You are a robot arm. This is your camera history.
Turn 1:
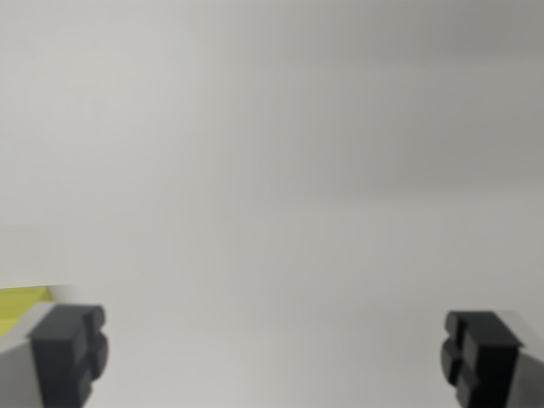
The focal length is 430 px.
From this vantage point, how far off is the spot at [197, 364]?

46.9 cm

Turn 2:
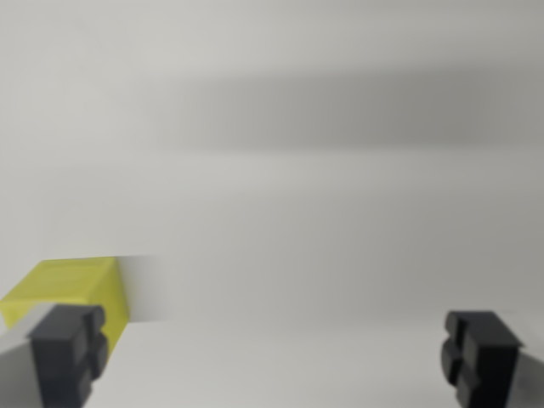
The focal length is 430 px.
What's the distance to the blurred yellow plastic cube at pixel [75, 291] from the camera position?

26.8 cm

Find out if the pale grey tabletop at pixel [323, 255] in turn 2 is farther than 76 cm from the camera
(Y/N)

N

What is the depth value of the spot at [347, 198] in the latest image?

29.3 cm

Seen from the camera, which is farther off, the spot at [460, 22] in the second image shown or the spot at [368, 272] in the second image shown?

The spot at [368, 272] in the second image shown

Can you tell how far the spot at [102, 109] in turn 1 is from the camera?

36.5 cm

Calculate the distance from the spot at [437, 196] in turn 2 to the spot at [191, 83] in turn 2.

17.7 cm

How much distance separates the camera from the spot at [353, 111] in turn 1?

36.7 cm

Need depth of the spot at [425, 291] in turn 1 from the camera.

43.5 cm

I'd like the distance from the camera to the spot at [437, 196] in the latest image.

29.2 cm

